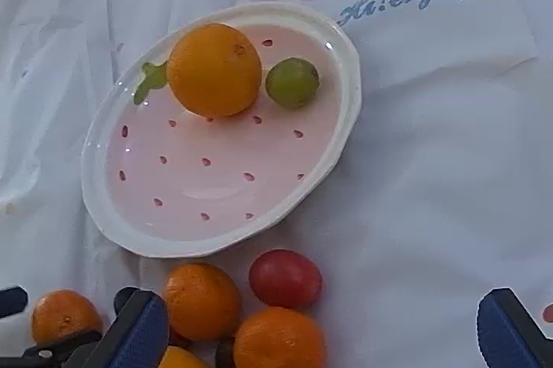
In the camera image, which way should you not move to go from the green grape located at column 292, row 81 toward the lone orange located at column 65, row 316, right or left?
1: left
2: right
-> 2: right
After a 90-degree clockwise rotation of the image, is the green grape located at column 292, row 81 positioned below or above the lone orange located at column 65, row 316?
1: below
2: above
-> 1: below
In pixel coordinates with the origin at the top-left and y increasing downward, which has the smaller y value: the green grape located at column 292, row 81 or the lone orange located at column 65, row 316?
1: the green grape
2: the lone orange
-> 1: the green grape
